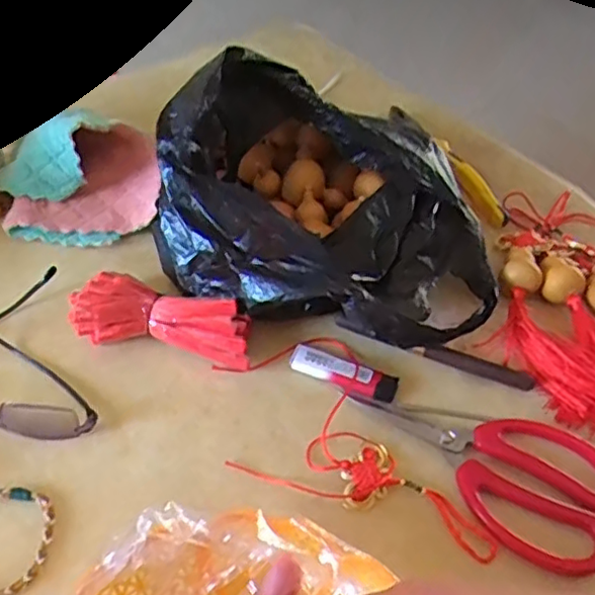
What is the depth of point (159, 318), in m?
0.456
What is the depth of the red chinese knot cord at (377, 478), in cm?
42.3
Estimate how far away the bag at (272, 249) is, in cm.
49.7
